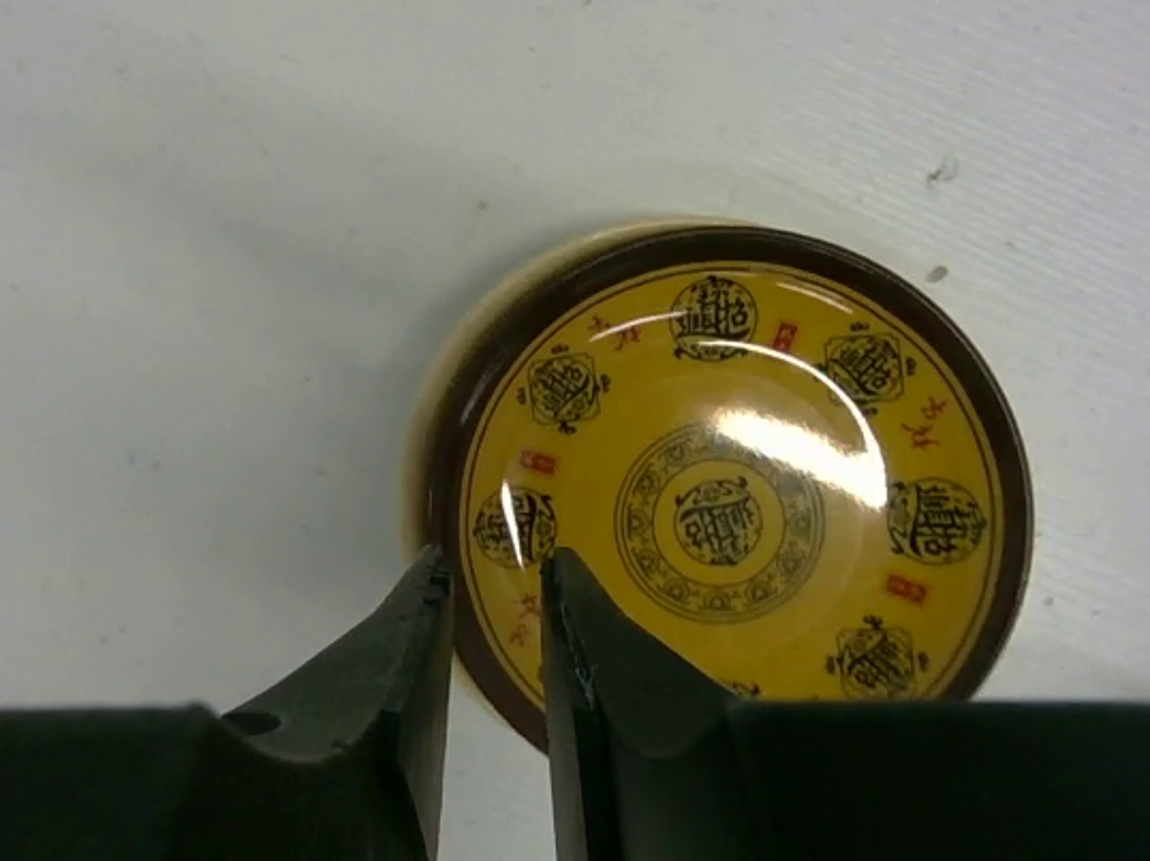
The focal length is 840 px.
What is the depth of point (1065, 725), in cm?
3.4
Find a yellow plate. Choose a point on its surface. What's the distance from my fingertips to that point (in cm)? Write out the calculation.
Where the fingertips would meet: at (492, 565), depth ≈ 14.9 cm
Yellow plate: at (729, 411), depth ≈ 22.2 cm
Ahead = object depth − fingertip depth = 22.2 − 14.9 = 7.3 cm
Right of the fingertips ≈ 6.2 cm
Down from the fingertips ≈ -2.9 cm
Straight-line distance = √(ahead² + right² + down²) = √(7.3² + 6.2² + (-2.9)²) = 10.0 cm
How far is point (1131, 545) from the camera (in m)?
0.233
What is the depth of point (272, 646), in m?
0.256
